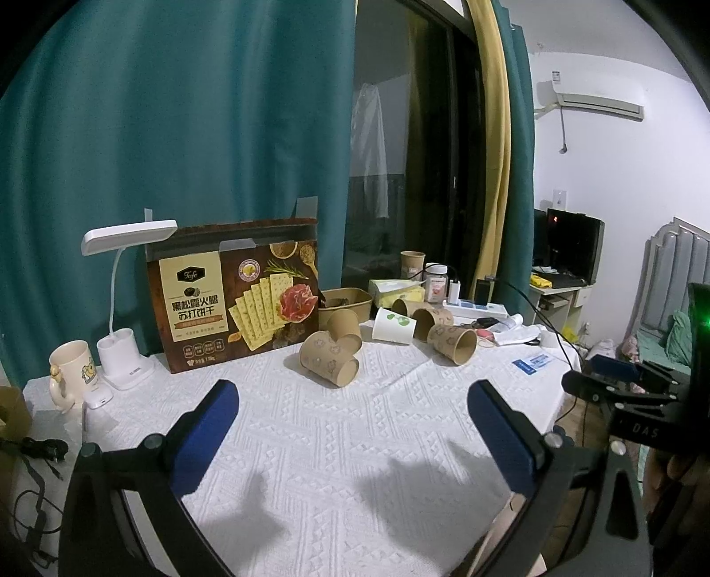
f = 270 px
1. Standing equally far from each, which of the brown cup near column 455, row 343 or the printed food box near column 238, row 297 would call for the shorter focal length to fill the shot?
the printed food box
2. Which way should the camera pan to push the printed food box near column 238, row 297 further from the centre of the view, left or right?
right
